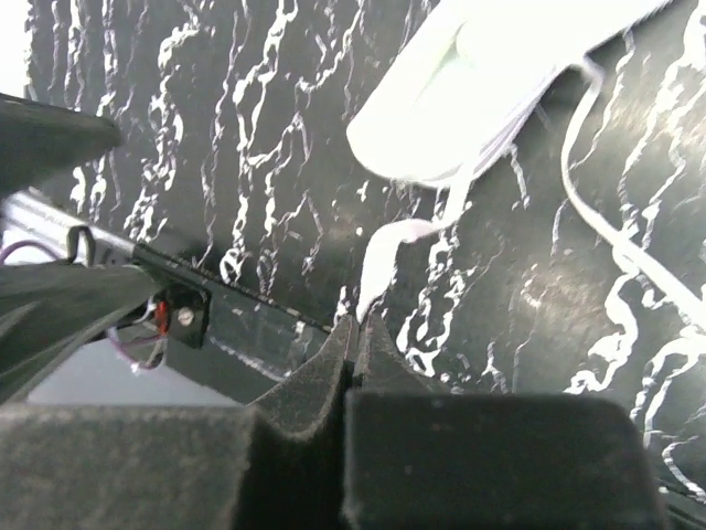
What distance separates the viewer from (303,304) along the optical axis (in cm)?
45.4

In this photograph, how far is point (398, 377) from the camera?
0.301ft

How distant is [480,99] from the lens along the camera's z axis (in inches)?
10.50

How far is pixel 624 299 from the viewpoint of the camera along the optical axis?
314 mm

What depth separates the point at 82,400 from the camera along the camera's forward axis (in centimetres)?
67.4

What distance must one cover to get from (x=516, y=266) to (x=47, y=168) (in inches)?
11.43

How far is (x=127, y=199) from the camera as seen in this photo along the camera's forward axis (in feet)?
1.83

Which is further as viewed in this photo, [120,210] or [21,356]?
[120,210]

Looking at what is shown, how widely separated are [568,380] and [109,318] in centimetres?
30.5

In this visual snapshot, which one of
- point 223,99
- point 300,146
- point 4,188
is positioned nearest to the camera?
point 4,188

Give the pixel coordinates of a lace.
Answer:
[385, 250]

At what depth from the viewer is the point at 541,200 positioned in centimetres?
33.3

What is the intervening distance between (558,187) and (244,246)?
0.975 feet

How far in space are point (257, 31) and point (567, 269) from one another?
1.097ft

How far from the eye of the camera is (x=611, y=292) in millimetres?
318

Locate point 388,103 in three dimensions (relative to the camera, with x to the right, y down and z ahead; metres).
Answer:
(0.022, -0.096, 0.283)

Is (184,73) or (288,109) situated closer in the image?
(288,109)

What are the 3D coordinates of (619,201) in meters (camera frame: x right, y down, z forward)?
(0.178, -0.042, 0.307)
